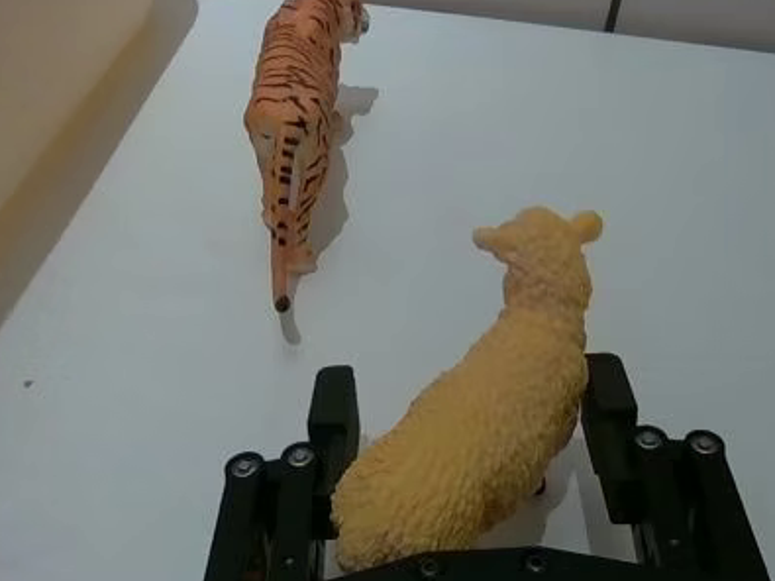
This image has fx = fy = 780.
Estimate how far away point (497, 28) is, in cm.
35.8
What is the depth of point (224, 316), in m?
0.218
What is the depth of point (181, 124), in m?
0.280
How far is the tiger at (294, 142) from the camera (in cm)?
21.4
